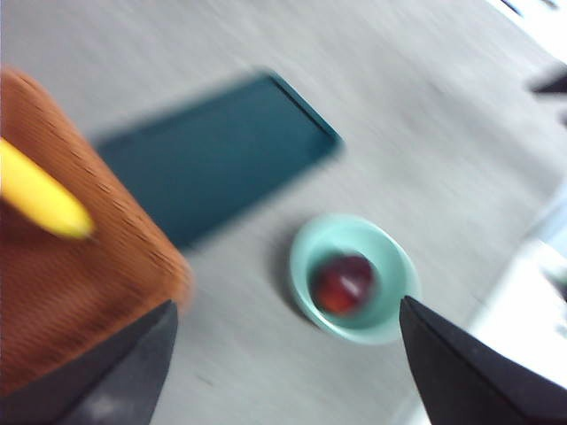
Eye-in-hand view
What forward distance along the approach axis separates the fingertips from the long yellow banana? The long yellow banana: 8.4 in.
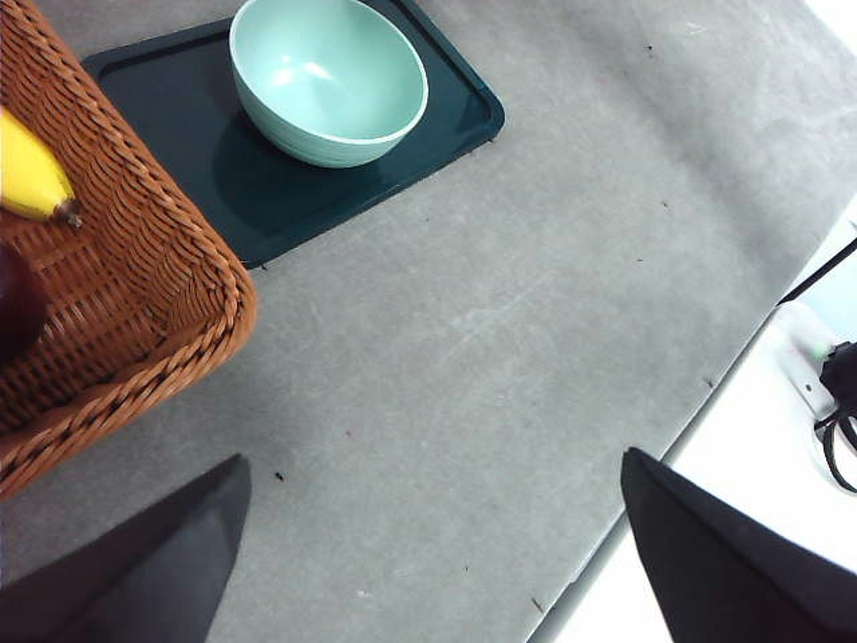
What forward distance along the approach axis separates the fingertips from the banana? The banana: 7.1 in.
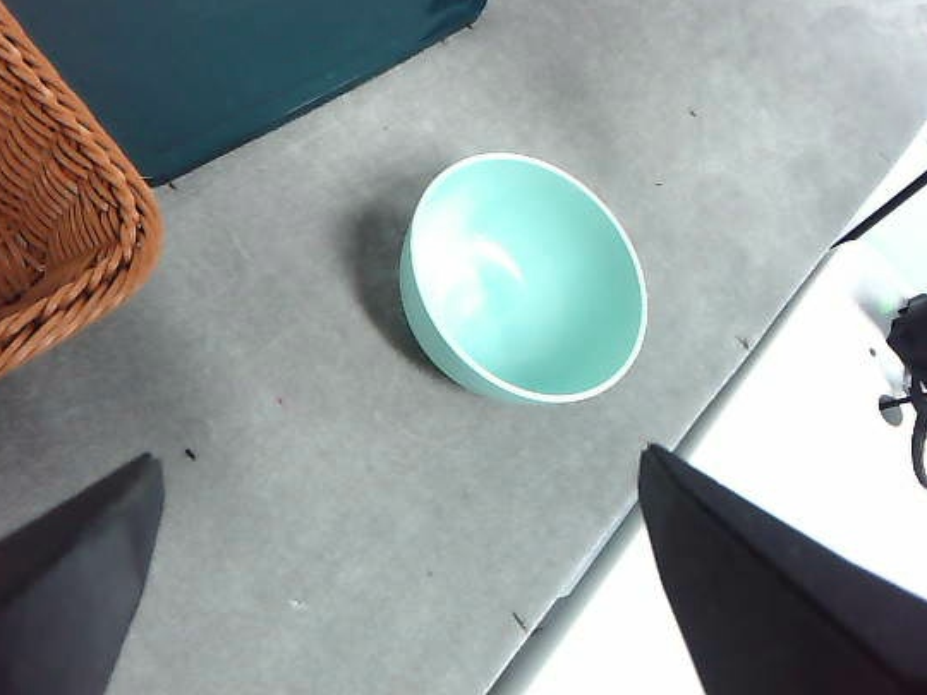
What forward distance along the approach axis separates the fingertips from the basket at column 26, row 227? The basket: 7.6 in.
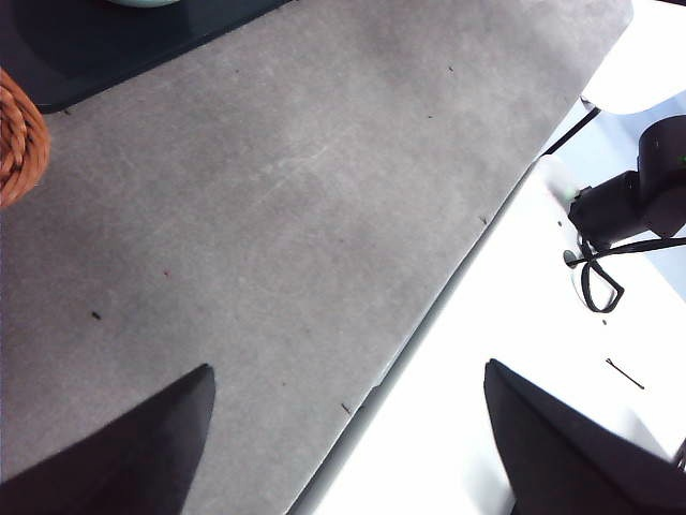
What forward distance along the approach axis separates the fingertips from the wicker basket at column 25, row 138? The wicker basket: 4.4 in.
